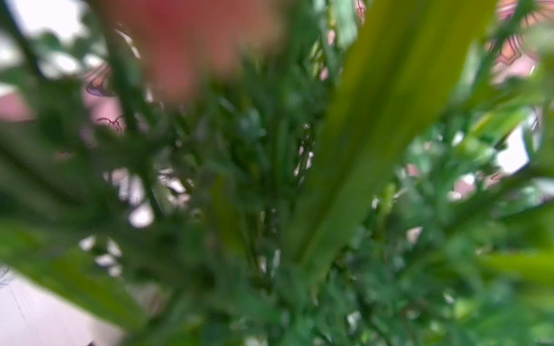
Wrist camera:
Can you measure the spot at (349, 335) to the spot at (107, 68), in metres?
0.095
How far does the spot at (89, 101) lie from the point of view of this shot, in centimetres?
6.4
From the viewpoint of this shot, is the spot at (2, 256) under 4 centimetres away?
no
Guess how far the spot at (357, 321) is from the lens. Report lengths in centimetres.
8.6
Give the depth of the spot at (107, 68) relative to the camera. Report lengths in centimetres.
5.8
